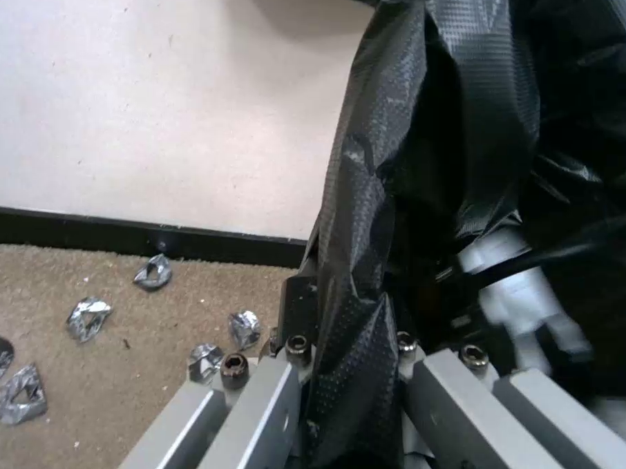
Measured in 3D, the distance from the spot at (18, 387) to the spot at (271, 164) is 16.3 inches.
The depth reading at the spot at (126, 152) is 19.8 inches.
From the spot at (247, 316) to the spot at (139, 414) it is 7.7 inches.
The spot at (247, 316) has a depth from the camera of 22.8 inches.
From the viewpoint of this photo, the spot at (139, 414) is 17.4 inches away.
